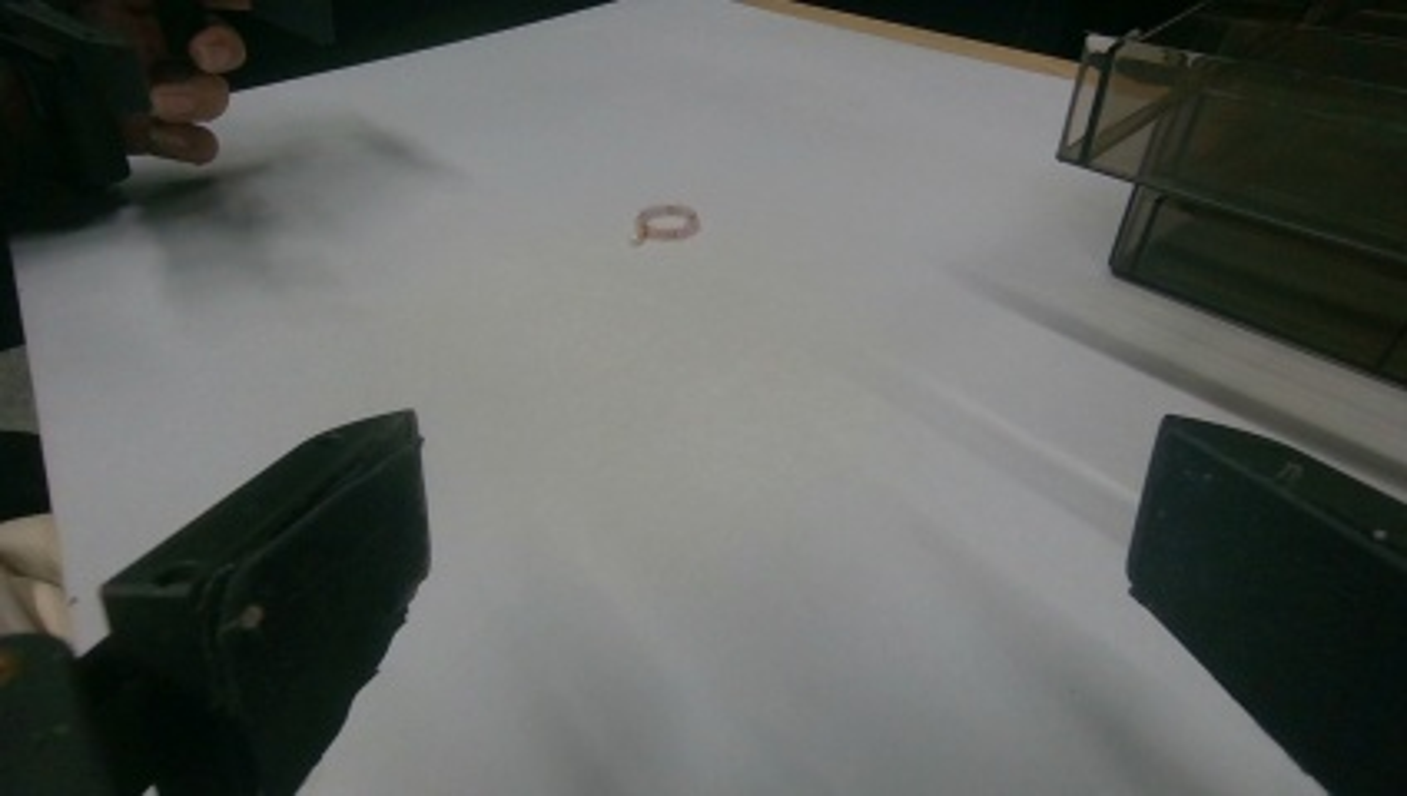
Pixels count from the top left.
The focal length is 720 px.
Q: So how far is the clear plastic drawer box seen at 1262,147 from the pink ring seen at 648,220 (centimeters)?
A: The Euclidean distance from the clear plastic drawer box seen at 1262,147 to the pink ring seen at 648,220 measures 21.5 centimeters.
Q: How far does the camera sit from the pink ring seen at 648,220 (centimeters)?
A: Along the camera's viewing axis, the pink ring seen at 648,220 is 31.3 centimeters out.
